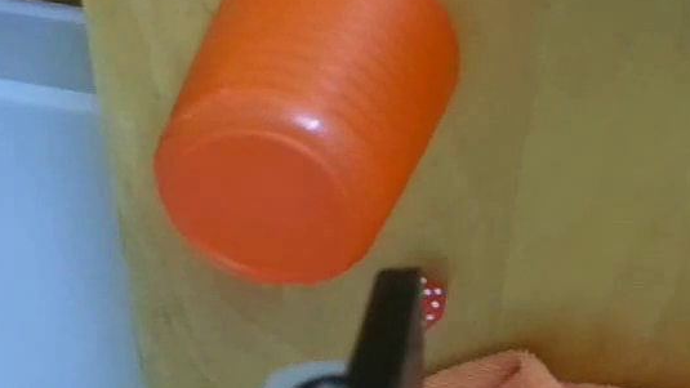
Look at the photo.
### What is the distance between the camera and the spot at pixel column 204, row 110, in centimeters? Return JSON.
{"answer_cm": 22.8}

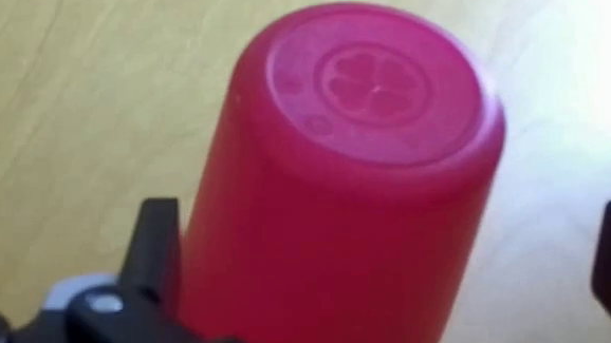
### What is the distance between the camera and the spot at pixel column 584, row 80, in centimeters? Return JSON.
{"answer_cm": 29.2}

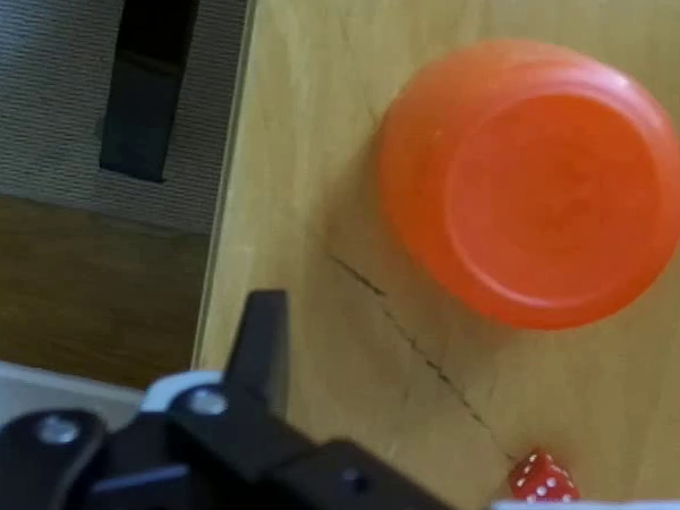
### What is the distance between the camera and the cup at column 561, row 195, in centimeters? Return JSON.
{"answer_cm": 16.5}

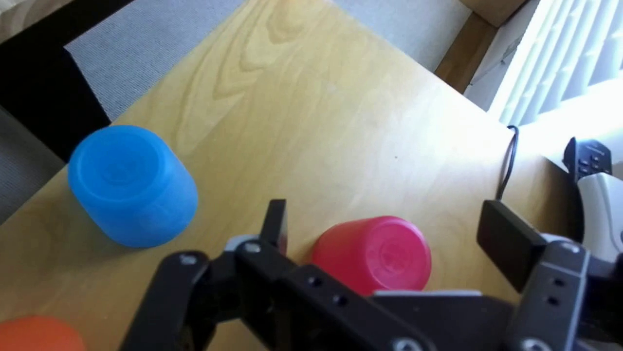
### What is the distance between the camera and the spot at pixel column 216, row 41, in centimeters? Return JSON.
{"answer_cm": 34.5}

